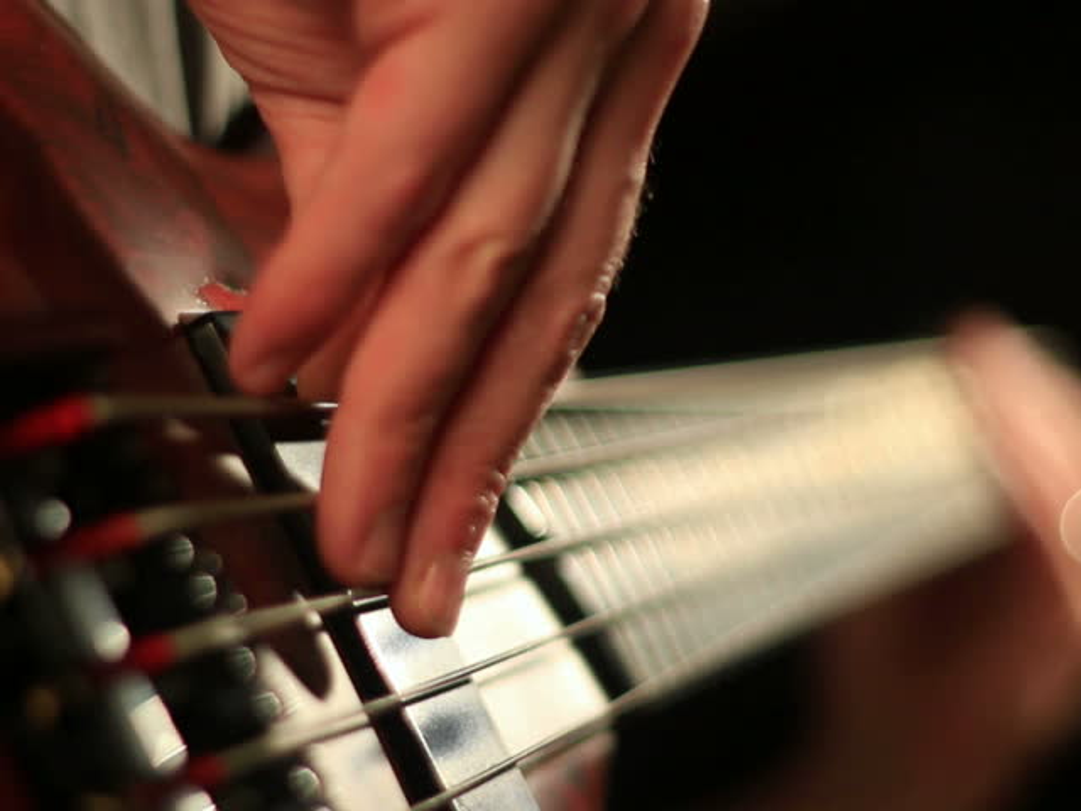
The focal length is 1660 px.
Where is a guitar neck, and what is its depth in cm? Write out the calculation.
Position in the image: (752, 499)
Opposite edges: (512, 543), (985, 455)
Size in pixels = √((985 − 512)² + (543 − 455)²) = 481 px
Actual size ≈ 20.0 cm
Distance from the camera = focal length × actual size / size in pixels = 1660 × 20.0 / 481 = 69.0 cm
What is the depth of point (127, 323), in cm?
39.1
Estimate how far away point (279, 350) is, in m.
0.363
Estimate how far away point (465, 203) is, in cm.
36.9
